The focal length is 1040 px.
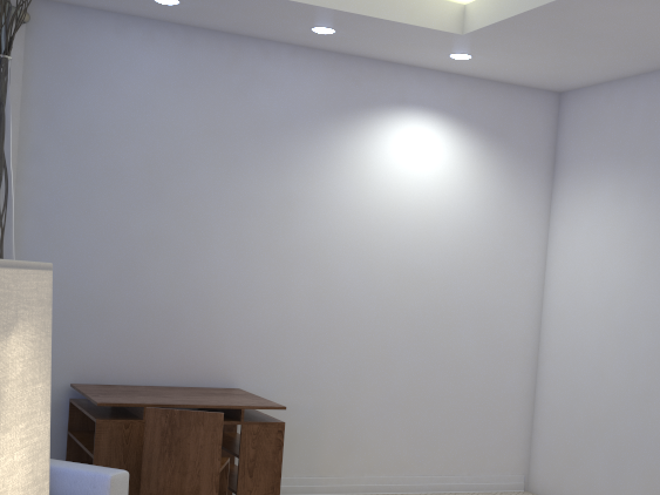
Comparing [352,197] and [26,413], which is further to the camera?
[352,197]

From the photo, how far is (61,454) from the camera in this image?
532cm

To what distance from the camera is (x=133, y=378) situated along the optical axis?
5462 mm

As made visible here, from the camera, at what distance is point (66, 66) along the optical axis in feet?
17.5

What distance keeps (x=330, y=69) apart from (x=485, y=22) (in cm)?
112

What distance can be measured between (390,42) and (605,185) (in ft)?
4.99

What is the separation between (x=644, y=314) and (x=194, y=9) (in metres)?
2.84

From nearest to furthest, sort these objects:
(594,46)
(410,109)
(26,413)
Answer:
(26,413) < (594,46) < (410,109)

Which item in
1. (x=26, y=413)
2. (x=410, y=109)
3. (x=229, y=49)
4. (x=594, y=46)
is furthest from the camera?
(x=410, y=109)

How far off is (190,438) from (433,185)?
237 centimetres

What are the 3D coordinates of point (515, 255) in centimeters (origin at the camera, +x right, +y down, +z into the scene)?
(114, 5, 638)

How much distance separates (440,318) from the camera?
6173mm

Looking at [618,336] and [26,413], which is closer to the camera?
[26,413]

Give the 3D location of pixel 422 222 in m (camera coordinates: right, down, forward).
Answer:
(0.55, -0.15, 6.13)

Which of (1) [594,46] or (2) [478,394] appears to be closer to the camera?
(1) [594,46]

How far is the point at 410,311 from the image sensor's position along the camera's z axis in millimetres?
6099

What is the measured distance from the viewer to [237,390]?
5.58m

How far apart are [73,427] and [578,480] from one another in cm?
288

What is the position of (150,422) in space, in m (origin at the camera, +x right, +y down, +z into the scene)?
(-0.78, 0.76, 4.51)

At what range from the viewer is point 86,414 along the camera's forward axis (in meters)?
4.87

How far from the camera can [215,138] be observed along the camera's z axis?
18.5ft

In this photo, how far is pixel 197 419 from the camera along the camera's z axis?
4.51 meters

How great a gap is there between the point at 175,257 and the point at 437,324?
1638 millimetres
